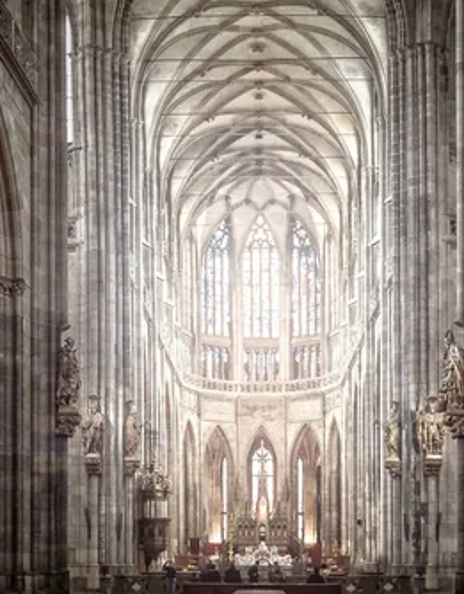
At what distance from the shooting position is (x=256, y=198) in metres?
70.4

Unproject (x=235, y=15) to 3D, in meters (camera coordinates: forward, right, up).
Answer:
(44.78, 0.14, 10.10)

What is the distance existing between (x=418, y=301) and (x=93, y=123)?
35.5ft

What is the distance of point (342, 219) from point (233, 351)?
12.8 m

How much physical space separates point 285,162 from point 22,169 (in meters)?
40.3

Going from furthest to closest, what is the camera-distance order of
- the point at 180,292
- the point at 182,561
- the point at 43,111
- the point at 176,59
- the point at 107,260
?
1. the point at 180,292
2. the point at 182,561
3. the point at 176,59
4. the point at 107,260
5. the point at 43,111

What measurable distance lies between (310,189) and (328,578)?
32414 millimetres

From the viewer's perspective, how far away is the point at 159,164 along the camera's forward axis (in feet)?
174

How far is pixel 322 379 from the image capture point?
225 feet

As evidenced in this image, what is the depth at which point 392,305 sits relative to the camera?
132 feet

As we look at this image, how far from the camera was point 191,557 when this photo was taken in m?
54.8

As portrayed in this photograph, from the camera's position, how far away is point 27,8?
24.5m

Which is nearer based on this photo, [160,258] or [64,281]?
[64,281]

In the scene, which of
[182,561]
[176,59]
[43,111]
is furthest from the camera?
[182,561]

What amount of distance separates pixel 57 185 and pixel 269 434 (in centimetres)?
4687

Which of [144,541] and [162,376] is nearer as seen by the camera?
[144,541]

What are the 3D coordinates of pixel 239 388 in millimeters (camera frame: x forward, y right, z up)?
(71013, 411, -5304)

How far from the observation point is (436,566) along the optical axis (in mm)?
31965

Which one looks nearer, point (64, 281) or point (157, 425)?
point (64, 281)

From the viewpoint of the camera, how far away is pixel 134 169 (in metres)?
43.5

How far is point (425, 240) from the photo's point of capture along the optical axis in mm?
35583

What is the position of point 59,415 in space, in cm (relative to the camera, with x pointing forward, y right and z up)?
(2369, -332, -228)

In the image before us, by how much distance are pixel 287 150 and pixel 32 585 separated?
4113 cm
